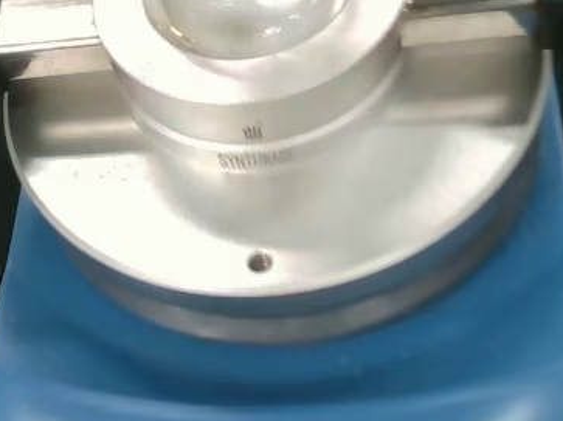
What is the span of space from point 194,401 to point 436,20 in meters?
0.128

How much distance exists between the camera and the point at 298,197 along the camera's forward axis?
26.3 cm

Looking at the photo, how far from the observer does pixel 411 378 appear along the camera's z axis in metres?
0.275

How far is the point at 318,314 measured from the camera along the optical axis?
26.7cm

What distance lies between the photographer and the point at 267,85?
23.7 centimetres

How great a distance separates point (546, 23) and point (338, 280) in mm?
86

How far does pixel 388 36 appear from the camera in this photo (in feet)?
0.794

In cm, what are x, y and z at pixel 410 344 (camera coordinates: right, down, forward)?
(3.7, 3.9, 27.8)

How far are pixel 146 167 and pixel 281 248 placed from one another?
4.8 cm

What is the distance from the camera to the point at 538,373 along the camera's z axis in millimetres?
272

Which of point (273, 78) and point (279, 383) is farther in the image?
point (279, 383)

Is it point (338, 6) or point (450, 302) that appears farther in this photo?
point (450, 302)

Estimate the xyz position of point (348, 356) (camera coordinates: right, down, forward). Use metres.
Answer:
(0.019, 0.042, 0.277)

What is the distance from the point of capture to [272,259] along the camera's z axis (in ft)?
0.849

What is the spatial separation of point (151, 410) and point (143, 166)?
0.071m

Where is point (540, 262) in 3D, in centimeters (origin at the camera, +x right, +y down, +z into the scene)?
(7.6, 1.5, 28.8)

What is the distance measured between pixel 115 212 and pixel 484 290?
110mm

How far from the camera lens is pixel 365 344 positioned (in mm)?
277

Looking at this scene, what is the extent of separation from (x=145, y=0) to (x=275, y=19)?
0.128ft

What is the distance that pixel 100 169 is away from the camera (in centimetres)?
27.8
